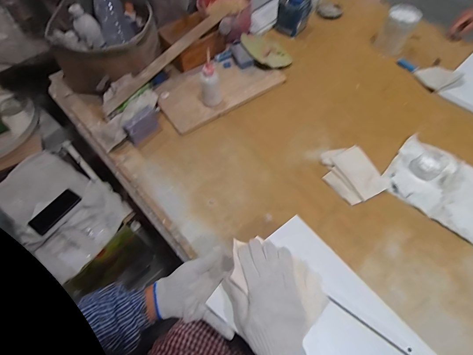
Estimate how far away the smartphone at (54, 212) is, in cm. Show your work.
Edges: (34, 230), (74, 192)
Physical span across the line of sight ≈ 18.7 cm
Span in the image = √((74 - 34)² + (230 - 192)²) = 55 px
Focal length ≈ 270 px
Distance from the camera = focal length · physical span / span in the image = 270 · 18.7 / 55 = 91.8 cm
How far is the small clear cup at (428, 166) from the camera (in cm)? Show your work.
Edges: (416, 176), (440, 153)
Physical span across the line of sight ≈ 8.4 cm
Span in the image = √((440 - 416)² + (176 - 153)²) = 33 px
Distance from the camera = focal length · physical span / span in the image = 270 · 8.4 / 33 = 68.7 cm
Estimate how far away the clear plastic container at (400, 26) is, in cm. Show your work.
Edges: (412, 5), (383, 52)
Physical span across the line of sight ≈ 18.9 cm
Span in the image = √((412 - 383)² + (52 - 5)²) = 55 px
Distance from the camera = focal length · physical span / span in the image = 270 · 18.9 / 55 = 92.8 cm
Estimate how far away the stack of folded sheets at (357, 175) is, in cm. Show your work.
Edges: (329, 150), (366, 200)
Physical span across the line of sight ≈ 16.0 cm
Span in the image = √((366 - 329)² + (200 - 150)²) = 62 px
Distance from the camera = focal length · physical span / span in the image = 270 · 16.0 / 62 = 69.7 cm
